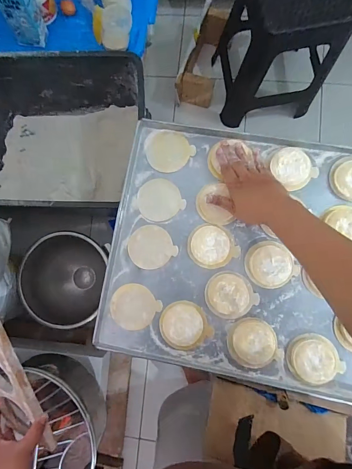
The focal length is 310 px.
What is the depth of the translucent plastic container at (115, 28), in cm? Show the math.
Opposite edges: (113, 0), (113, 50)
Physical size ≈ 15.9 cm
Size in pixels = 50 - 0 = 50 px
Depth = focal length · physical size / size in pixels = 310 · 15.9 / 50 = 98.6 cm
